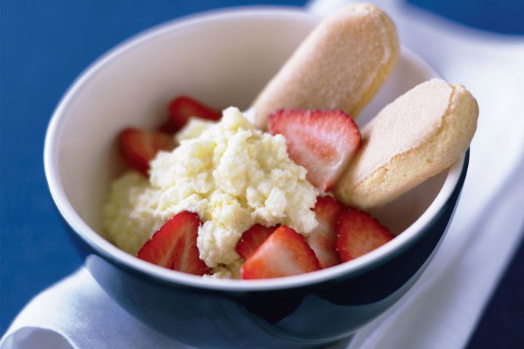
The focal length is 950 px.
Question: Tell me the distance from the viewpoint to the white bowl rim. I need it in centimetres. Return JSON.
Answer: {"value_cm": 27.9}

Question: distance camera the ricotta cheese
I need it in centimetres. Return JSON.
Answer: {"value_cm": 32.6}

Question: Which lies at the greater depth: the spot at column 459, row 174 or the sponge finger biscuit near column 334, row 65? Return JSON.
Answer: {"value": "sponge finger biscuit near column 334, row 65"}

Question: Now find how far the sponge finger biscuit near column 334, row 65 is from the ricotta cheese near column 215, row 190. I need it in centimetres. Return JSON.
Answer: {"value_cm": 7.1}

Question: Which one is farther, camera-wise: the spot at column 164, row 78 or the sliced strawberry near column 318, row 142? Return JSON.
Answer: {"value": "spot at column 164, row 78"}

Question: Please report the distance between the lens and the dessert near column 287, row 165. I need it in centimetres. Return JSON.
Answer: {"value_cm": 32.7}

